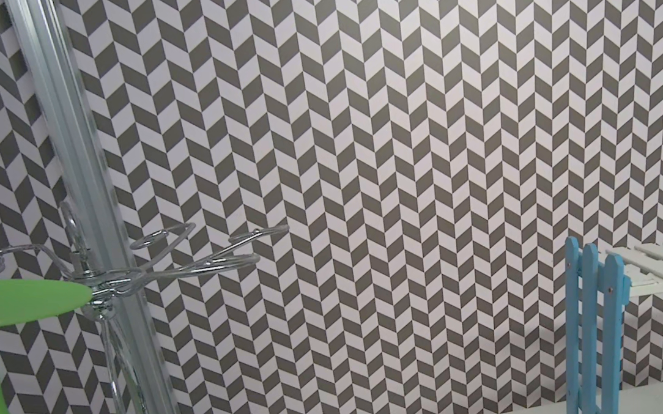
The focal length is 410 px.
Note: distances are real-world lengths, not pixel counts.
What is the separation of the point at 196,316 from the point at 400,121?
1.267 feet

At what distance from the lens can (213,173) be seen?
604 millimetres

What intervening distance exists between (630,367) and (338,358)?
1.586 feet

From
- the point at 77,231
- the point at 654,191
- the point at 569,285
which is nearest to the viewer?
the point at 569,285

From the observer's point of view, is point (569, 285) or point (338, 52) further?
point (338, 52)

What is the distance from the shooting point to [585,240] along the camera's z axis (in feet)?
1.85

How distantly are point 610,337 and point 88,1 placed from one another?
0.65 meters

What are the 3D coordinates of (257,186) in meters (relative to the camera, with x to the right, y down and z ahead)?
(-0.091, -0.020, 0.600)

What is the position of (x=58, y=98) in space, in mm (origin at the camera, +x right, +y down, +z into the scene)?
(-293, -105, 567)

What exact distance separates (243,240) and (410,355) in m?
0.29

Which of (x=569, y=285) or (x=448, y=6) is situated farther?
(x=448, y=6)

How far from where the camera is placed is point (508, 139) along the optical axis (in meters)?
0.56

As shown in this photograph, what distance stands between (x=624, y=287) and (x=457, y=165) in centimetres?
32.2

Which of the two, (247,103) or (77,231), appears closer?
(77,231)

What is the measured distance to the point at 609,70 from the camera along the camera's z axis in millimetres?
540

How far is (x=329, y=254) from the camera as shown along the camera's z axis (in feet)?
1.96

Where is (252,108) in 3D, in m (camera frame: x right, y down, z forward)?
(-0.093, -0.112, 0.590)

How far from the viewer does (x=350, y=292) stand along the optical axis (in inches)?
23.57

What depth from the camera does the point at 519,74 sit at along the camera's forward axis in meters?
0.55

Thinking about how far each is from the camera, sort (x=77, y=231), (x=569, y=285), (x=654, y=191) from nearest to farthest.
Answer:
(x=569, y=285) < (x=77, y=231) < (x=654, y=191)

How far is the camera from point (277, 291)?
610 millimetres

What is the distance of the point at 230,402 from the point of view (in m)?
0.63

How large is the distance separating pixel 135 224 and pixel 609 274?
0.57 meters
